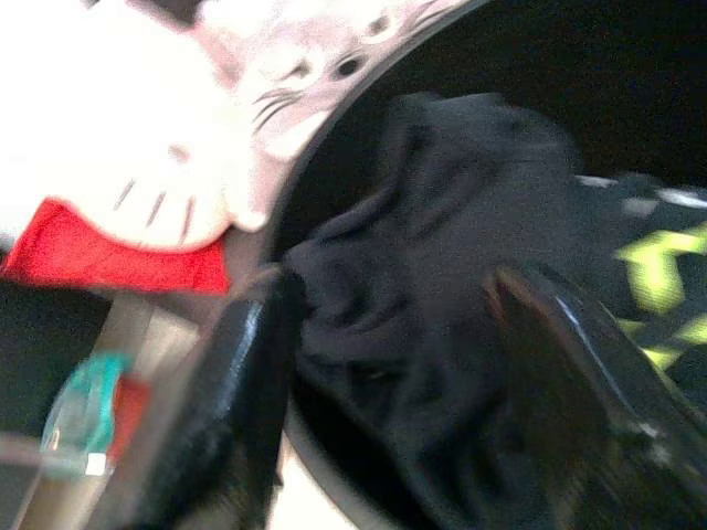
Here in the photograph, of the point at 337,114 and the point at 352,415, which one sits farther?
the point at 337,114

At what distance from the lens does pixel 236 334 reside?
6.7 cm

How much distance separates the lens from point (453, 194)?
0.517 feet

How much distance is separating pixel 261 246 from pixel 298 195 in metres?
0.040

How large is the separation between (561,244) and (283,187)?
0.564ft

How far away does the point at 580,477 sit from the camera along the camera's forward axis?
6.6cm

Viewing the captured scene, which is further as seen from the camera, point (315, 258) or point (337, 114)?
point (337, 114)

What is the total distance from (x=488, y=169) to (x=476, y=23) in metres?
0.174

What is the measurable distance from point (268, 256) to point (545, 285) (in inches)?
7.27

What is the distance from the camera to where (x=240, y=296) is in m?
0.077

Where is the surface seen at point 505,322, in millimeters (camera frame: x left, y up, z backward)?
(-31, -13, -93)

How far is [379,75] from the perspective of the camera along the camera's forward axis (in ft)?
0.933

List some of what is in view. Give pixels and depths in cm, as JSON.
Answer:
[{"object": "dark cloth", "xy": [443, 222], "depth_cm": 16.0}]

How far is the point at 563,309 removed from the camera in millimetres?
72

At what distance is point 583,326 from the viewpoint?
68 mm

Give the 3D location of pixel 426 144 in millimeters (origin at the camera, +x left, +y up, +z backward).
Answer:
(-27, 43, -165)

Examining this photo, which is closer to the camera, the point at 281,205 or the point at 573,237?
the point at 573,237

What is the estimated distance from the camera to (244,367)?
6.3 centimetres
